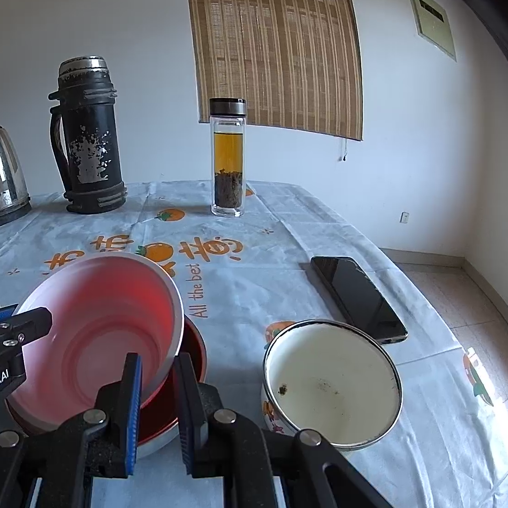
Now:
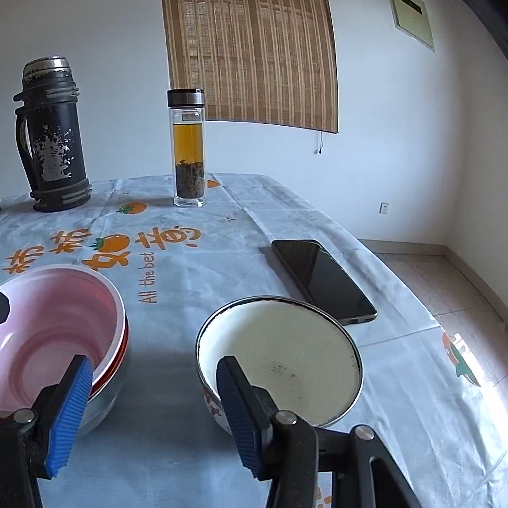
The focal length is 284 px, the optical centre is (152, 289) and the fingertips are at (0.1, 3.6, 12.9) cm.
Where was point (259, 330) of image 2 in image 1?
[312, 351]
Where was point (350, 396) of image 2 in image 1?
[390, 416]
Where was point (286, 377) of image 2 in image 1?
[330, 394]
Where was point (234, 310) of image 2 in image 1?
[292, 333]
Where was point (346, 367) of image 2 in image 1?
[387, 388]
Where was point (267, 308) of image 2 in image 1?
[320, 331]
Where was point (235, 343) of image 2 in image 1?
[289, 362]
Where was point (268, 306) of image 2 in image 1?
[321, 330]
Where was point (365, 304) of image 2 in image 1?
[398, 324]
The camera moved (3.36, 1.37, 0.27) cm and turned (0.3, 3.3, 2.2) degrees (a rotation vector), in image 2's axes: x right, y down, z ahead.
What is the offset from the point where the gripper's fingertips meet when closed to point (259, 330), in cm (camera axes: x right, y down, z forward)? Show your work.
Match in image 1: (312, 351)
Lens distortion: too large to triangulate
Depth by eye: about 18.5 cm
Right of the camera: about 7.4 cm
Down from the camera: about 2.9 cm
From the fingertips = (right, down, depth) - fingertips = (7.4, 2.9, 18.5) - (0.1, 3.6, 12.9) = (7.3, -0.7, 5.6) cm
If I closed now, would that point be between the fingertips? no
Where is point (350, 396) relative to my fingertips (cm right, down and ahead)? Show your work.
Match in image 1: (390, 416)
Lens distortion: too large to triangulate
Depth by eye: about 11.4 cm
Right of the camera: about 10.4 cm
Down from the camera: about 5.6 cm
From the fingertips = (right, down, depth) - fingertips = (10.4, 5.6, 11.4) - (0.1, 3.6, 12.9) = (10.3, 2.0, -1.5) cm
If I closed now, would that point be between the fingertips? no
